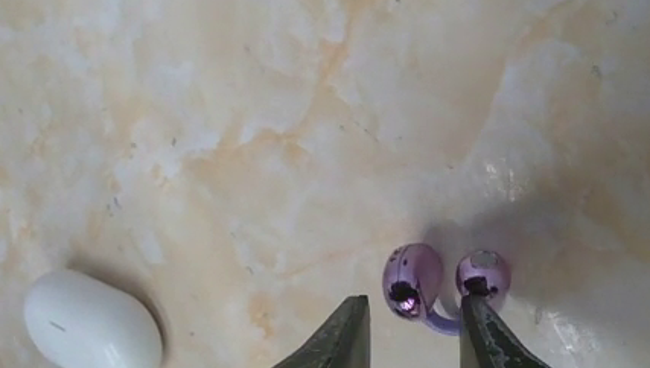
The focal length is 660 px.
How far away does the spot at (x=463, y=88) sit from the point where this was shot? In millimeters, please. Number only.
145
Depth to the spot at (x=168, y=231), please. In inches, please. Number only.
9.3
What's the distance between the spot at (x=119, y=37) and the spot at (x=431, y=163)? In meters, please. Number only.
0.119
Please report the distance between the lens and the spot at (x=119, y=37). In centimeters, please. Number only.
22.3
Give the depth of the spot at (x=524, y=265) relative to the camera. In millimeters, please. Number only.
145
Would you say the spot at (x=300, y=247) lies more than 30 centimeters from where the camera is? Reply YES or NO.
NO
